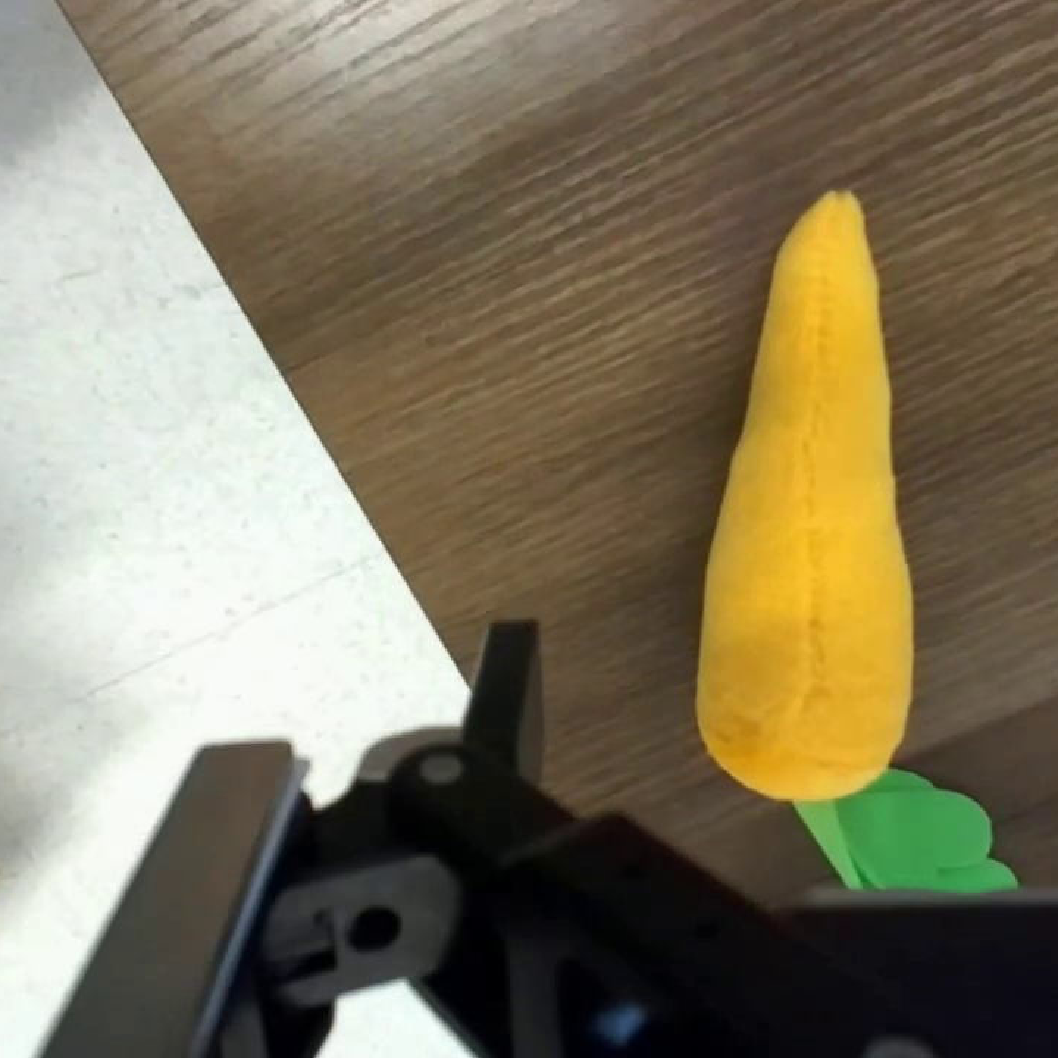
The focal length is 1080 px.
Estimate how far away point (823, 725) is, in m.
0.179
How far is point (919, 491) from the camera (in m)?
0.226
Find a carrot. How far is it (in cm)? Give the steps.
Pixel: (813, 559)
Endpoints: (723, 492), (897, 501)
Apparent size = sqrt((897 - 723)**2 + (501 - 492)**2) = 174 px
True size ~ 3.1 cm
Depth = focal length * true size / apparent size = 1080 * 3.1 / 174 = 19.2 cm
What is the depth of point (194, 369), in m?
0.921
